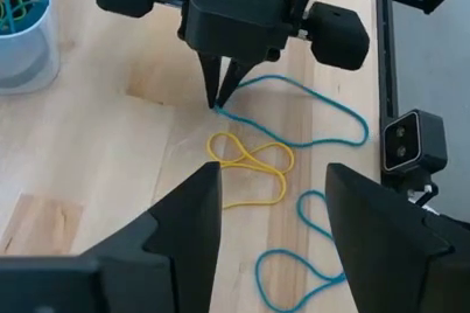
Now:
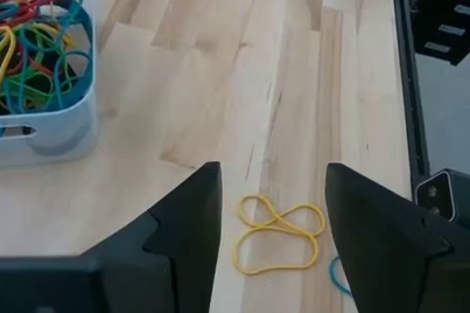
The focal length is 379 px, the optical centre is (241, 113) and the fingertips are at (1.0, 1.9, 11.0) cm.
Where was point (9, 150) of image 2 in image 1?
out of view
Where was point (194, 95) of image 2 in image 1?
[163, 28]
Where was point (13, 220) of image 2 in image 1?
out of view
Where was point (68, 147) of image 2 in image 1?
[24, 79]
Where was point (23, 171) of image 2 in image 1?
out of view
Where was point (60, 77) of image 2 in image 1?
[11, 1]
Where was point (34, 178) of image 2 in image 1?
out of view
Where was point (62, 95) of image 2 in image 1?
[15, 20]
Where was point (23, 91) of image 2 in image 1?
out of view
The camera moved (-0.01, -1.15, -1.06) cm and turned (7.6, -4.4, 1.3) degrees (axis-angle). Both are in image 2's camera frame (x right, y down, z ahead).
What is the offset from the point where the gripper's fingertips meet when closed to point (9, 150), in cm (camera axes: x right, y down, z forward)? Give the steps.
Match in image 1: out of view, so can't triangulate
Depth ≈ 27.7 cm
Right of the camera = (x - centre x) × depth / focal length = (9 - 241) × 27.7 / 379 = -17.0 cm
Down from the camera = (y - centre y) × depth / focal length = (150 - 113) × 27.7 / 379 = 2.7 cm
From the fingertips = (right, down, depth) - fingertips = (-17.0, 2.7, 27.7) - (1.0, 1.9, 11.0) = (-18.0, 0.8, 16.7) cm
Between the fingers? no
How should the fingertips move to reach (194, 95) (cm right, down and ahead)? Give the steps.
Match in image 1: (163, 28)
Lens distortion: small
With the camera's turn undone = (163, 28) rotated by (-7.6, 4.4, -1.3) degrees = (193, 82)
Shift in y = 82 - 95 = -13 px
Pixels from centre = 82 - 113 = -31 px
Depth = (focal length × move down - pixels from centre × move ahead) / shift = (379 × (-1.15) - (-31) × (-1.06)) / (-13) = (-435.85 - 32.86) / (-13) = -468.71 / (-13) = 36.1 cm
Right of the camera = (x - centre x) × depth / focal length = (194 - 241) × 36.1 / 379 = -4.5 cm
Down from the camera = (y - centre y) × depth / focal length = (95 - 113) × 36.1 / 379 = -1.7 cm
From the fingertips = (right, down, depth) - fingertips = (-4.5, -1.7, 36.1) - (1.0, 1.9, 11.0) = (-5.5, -3.6, 25.1) cm
Between the fingers? no
